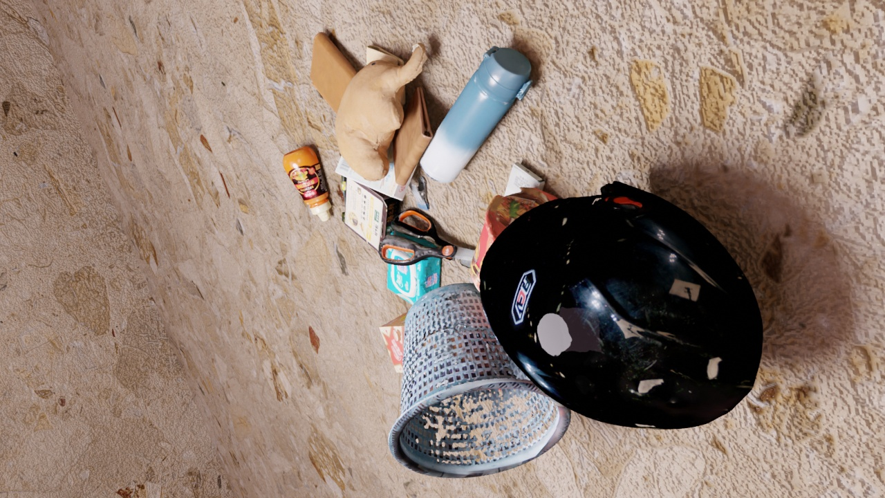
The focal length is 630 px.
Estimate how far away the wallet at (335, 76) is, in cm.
106.7
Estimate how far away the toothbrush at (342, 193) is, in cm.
118.4
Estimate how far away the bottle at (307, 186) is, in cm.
123.7
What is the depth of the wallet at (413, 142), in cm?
93.6
